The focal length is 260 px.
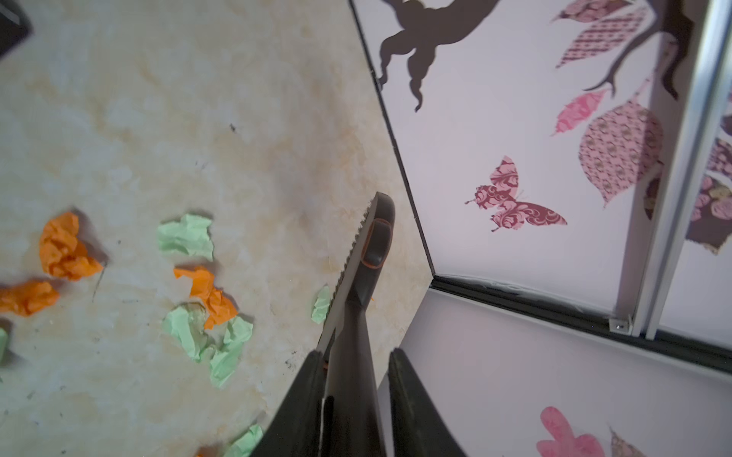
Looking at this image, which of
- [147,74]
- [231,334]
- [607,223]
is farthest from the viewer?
[607,223]

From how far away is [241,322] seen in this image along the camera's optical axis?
32.6 cm

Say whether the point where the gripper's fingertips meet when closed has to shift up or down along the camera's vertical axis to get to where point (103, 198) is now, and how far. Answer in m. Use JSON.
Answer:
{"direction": "up", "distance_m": 0.066}

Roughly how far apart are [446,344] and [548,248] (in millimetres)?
324

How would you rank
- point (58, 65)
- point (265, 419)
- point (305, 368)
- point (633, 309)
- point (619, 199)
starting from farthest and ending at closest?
point (633, 309) > point (619, 199) > point (265, 419) > point (58, 65) > point (305, 368)

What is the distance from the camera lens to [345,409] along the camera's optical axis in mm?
66

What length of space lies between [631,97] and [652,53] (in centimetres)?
5.0

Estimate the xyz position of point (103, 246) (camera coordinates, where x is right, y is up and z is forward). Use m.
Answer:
(-0.230, -0.025, 0.235)

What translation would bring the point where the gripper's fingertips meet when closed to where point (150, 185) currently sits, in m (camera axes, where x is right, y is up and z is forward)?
(-0.203, 0.080, 0.162)

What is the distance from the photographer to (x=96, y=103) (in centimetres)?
22.5

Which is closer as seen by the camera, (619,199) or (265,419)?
(265,419)

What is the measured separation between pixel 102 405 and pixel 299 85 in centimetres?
40.1

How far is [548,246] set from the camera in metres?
0.55

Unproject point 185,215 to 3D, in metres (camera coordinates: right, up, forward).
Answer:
(-0.185, 0.002, 0.280)

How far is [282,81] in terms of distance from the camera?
1.162 ft

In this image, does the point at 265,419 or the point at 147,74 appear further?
the point at 265,419

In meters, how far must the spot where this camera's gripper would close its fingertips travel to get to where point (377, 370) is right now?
0.54

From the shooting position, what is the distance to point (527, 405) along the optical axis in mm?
512

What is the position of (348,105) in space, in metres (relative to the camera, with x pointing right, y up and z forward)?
(-0.013, 0.182, 0.449)

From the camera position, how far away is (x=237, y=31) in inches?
12.08

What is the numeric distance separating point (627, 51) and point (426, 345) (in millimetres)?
645

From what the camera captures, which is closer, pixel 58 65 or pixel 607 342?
pixel 58 65

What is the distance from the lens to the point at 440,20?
1.396ft

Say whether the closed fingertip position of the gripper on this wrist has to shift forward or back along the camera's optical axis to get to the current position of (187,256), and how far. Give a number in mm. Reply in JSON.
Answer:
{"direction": "forward", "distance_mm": 189}

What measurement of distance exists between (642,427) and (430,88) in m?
0.66

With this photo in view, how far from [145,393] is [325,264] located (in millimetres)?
255

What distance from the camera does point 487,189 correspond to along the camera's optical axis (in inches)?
22.03
